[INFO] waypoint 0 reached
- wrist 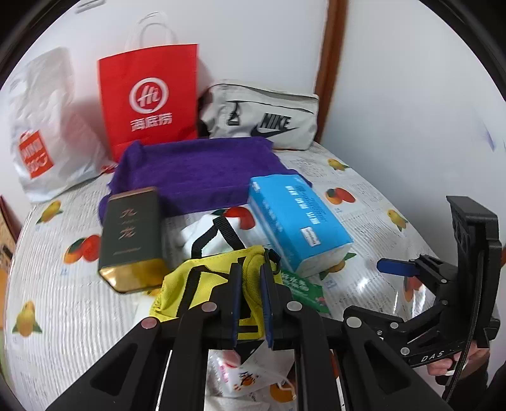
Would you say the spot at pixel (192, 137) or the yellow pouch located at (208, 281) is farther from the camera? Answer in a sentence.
That would be the spot at pixel (192, 137).
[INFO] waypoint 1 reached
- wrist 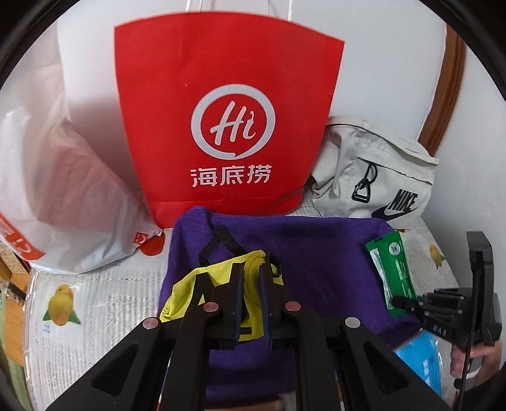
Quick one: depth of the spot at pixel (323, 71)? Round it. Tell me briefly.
Close to 6 inches.
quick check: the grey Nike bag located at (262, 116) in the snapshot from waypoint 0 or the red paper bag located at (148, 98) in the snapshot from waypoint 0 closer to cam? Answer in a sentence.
The red paper bag sits closer.
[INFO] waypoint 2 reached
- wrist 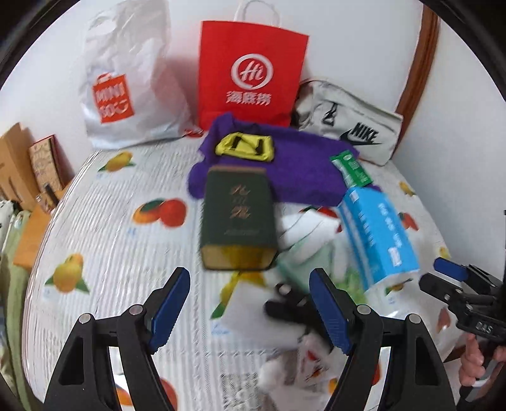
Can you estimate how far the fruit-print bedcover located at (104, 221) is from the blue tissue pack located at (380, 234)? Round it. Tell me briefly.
About 16 inches.
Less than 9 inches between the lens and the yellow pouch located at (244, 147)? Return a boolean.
false
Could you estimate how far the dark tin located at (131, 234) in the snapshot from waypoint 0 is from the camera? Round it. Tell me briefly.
7 inches from the camera.
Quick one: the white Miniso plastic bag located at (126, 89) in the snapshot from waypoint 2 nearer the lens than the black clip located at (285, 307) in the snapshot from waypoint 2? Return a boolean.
false
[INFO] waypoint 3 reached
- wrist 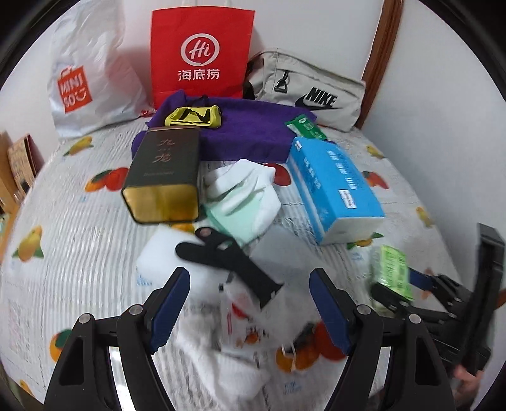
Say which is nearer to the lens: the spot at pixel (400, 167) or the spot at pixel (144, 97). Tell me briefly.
the spot at pixel (144, 97)
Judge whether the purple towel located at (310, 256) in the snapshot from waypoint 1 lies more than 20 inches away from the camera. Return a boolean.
false
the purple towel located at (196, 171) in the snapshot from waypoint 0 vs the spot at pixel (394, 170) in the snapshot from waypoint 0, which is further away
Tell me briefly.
the spot at pixel (394, 170) in the snapshot from waypoint 0
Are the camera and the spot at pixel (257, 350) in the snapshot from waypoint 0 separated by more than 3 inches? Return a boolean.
true
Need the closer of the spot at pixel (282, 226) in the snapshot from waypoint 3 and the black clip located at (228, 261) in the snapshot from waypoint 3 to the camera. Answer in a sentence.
The black clip located at (228, 261) in the snapshot from waypoint 3 is closer to the camera.
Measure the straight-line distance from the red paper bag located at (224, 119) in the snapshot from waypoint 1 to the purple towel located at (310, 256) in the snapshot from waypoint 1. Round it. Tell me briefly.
8 inches or so.
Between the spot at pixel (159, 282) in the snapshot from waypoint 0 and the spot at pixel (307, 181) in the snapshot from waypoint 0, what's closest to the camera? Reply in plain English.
The spot at pixel (159, 282) in the snapshot from waypoint 0, it seems.
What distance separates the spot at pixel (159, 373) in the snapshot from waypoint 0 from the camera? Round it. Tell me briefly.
Roughly 2 inches.
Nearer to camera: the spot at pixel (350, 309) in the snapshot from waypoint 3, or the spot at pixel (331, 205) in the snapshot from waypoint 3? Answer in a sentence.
I'd say the spot at pixel (350, 309) in the snapshot from waypoint 3.
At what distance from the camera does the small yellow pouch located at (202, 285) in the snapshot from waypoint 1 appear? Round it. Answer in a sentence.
The camera is 6 inches from the small yellow pouch located at (202, 285) in the snapshot from waypoint 1.
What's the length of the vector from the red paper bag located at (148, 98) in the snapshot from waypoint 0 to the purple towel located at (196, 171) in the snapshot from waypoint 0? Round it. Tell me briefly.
Best guess: 8 inches.
